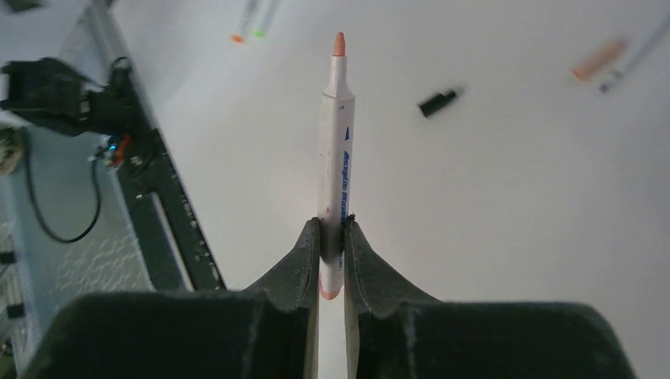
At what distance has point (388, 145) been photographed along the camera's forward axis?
0.33 meters

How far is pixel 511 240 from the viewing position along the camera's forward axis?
27.4 cm

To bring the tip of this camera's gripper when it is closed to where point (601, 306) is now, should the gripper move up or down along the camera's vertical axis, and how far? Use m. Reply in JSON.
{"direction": "down", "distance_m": 0.067}

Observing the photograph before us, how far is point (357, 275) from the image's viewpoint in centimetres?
8.8

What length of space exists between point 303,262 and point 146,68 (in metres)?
0.58

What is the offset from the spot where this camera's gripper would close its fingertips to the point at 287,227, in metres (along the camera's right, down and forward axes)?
(-0.054, 0.025, 0.234)

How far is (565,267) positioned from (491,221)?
0.200ft

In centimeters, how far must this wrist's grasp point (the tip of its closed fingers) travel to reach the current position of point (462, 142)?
19.6

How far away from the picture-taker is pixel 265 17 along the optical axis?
1.407 ft

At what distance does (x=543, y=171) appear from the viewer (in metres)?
0.27

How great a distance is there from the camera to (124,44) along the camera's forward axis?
590 millimetres

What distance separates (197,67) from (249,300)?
1.719ft

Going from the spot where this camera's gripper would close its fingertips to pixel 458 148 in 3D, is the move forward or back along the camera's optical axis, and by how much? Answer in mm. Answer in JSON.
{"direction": "forward", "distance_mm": 151}

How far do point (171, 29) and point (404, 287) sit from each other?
591mm

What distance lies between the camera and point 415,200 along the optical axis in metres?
0.32

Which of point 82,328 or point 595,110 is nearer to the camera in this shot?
point 82,328

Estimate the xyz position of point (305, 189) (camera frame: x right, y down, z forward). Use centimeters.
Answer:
(-3.6, 0.0, 37.6)

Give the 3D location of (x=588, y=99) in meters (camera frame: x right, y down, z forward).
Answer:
(0.191, -0.069, 0.257)

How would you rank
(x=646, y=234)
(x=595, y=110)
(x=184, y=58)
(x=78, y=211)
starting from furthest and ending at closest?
(x=78, y=211) → (x=184, y=58) → (x=595, y=110) → (x=646, y=234)

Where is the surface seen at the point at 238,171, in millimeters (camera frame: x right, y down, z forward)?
(-125, -23, 428)

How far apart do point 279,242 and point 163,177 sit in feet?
0.76

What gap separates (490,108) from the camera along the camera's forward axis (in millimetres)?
291

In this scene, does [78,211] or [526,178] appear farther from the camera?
[78,211]

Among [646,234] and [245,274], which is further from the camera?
[245,274]

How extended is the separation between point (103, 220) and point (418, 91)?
0.55m

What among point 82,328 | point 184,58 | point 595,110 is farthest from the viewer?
point 184,58

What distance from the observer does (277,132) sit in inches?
15.86
